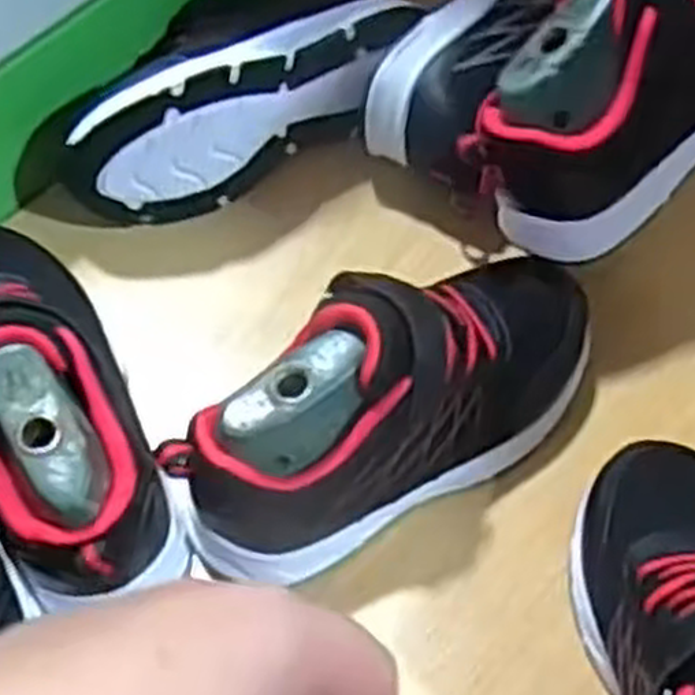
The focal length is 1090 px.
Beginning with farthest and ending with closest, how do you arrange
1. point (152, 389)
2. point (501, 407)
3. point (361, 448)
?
point (152, 389) → point (501, 407) → point (361, 448)

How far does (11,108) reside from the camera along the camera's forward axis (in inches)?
21.08

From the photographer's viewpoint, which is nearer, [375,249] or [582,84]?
[582,84]

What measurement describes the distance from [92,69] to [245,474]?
0.265 metres

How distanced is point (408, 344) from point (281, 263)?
157 mm

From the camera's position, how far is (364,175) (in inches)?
22.46

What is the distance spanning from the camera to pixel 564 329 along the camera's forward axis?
0.474 metres

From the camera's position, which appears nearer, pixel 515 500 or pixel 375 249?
pixel 515 500

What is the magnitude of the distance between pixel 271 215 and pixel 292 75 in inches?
2.92

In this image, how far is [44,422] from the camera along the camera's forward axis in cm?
39.9

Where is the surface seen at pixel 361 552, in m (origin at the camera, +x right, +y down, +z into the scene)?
(0.006, 0.085, 0.452)

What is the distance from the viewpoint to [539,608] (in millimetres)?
438

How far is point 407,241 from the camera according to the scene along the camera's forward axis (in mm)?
548

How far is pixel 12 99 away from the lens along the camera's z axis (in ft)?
1.747

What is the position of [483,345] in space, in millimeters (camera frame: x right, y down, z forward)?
(55, -1, 445)

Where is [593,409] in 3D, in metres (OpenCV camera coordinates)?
(0.111, 0.028, 0.491)

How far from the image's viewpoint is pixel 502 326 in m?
0.458

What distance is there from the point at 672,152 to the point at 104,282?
0.880ft

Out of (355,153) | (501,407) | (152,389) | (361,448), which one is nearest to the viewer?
(361,448)

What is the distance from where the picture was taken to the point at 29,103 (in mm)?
542

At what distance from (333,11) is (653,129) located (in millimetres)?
168

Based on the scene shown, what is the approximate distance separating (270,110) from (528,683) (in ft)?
0.954

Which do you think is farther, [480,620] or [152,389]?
[152,389]
